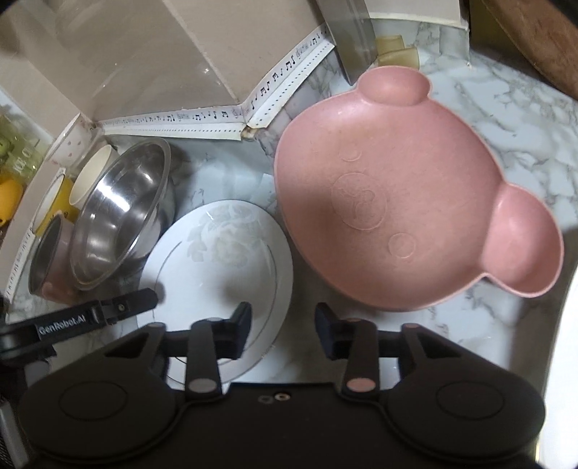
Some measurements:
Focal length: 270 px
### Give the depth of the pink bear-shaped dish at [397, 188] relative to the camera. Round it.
19 cm

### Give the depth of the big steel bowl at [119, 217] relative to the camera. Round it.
31 cm

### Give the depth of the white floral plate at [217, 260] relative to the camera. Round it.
22 cm

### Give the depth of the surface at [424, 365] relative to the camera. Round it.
6 cm

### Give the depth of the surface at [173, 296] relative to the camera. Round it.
22 cm

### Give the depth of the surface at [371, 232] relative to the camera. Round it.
18 cm

